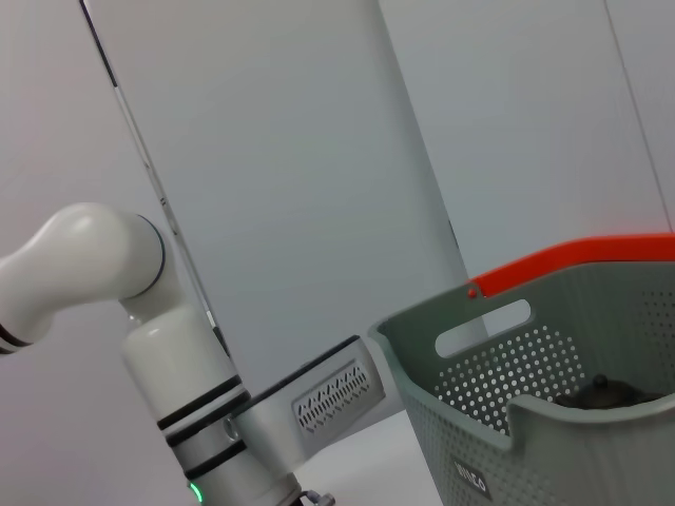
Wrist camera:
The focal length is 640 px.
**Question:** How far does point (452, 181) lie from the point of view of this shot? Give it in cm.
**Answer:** Estimated at 87.4 centimetres.

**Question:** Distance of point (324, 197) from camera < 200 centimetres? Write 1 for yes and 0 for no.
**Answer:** 1

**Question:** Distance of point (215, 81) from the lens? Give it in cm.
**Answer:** Maybe 81.5 centimetres.

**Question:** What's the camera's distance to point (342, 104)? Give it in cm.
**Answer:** It's 86.6 centimetres away.

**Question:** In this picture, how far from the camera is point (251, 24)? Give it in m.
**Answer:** Roughly 0.825 metres from the viewpoint.

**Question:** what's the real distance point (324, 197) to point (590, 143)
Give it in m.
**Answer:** Close to 0.360 metres.

